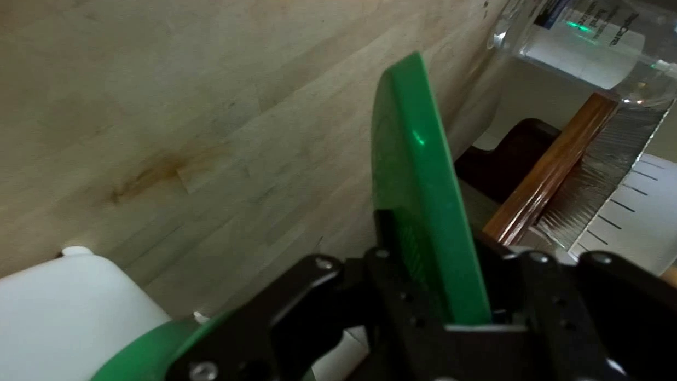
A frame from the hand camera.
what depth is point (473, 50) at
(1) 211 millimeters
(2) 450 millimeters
2
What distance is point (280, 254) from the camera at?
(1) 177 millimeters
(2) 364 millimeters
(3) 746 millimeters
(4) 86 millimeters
2
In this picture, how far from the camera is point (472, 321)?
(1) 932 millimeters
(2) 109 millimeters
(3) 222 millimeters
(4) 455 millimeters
2
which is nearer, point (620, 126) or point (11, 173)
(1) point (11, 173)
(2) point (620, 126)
1
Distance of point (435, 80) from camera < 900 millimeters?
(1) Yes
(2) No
1
